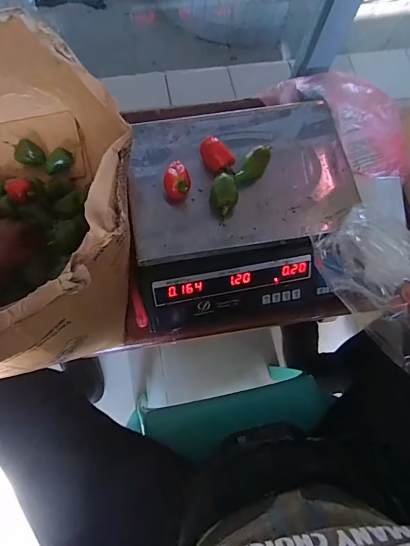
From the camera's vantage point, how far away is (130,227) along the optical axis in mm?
530

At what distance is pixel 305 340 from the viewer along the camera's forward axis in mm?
998

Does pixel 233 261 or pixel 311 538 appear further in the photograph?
pixel 233 261

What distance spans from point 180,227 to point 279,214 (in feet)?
0.466

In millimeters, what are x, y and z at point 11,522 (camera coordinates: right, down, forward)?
(-230, 294, 474)

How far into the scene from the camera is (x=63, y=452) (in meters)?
0.710

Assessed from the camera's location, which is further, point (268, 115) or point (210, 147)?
point (268, 115)

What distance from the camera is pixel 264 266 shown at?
22.14 inches

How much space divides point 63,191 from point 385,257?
1.627 feet

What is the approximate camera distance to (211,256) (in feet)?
1.777

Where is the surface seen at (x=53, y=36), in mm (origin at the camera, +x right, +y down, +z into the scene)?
(-199, -310, 464)

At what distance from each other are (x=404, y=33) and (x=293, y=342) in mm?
1253

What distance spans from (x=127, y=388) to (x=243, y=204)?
23.96 inches

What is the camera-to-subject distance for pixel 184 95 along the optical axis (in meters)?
1.132

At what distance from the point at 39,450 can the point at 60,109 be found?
0.613m

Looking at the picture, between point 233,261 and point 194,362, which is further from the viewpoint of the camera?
point 194,362

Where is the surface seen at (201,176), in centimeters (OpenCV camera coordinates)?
(-0.5, -14.5, 55.7)

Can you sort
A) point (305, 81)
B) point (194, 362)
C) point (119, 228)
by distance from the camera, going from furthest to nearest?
1. point (194, 362)
2. point (305, 81)
3. point (119, 228)

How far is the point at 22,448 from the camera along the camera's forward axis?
675 mm

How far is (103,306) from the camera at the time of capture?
18.64 inches

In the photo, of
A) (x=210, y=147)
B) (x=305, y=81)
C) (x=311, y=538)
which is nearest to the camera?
(x=311, y=538)

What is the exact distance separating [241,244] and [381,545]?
0.346m

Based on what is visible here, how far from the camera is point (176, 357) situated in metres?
1.008
